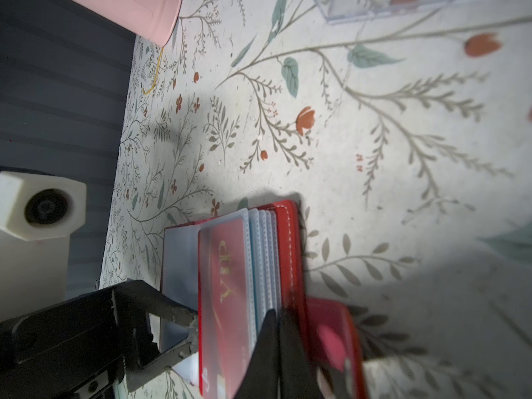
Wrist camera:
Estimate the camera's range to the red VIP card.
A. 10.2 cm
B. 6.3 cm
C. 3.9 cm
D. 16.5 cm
A
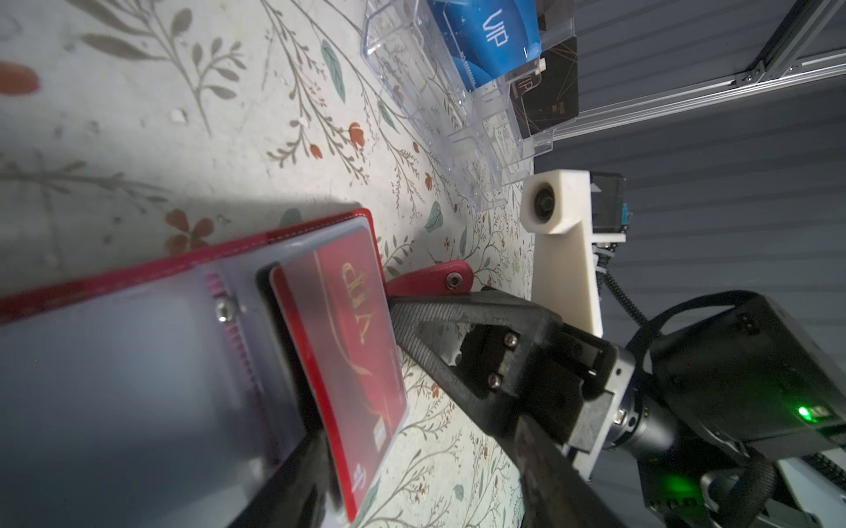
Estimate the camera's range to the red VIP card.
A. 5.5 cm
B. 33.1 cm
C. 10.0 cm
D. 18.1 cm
C
